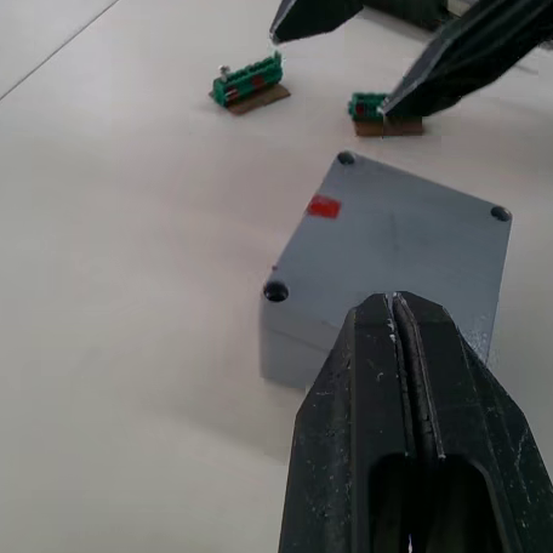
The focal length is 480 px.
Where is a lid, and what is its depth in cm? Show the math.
Location: (408, 240)
Edge pixels: (276, 261), (497, 302)
Apparent size = √((497 - 276)² + (302 - 261)²) = 225 px
True size ≈ 7.0 cm
Distance = focal length · true size / apparent size = 480 · 7.0 / 225 = 14.9 cm
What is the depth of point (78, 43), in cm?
26.3
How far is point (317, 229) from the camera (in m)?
0.152
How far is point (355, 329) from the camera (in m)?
0.075
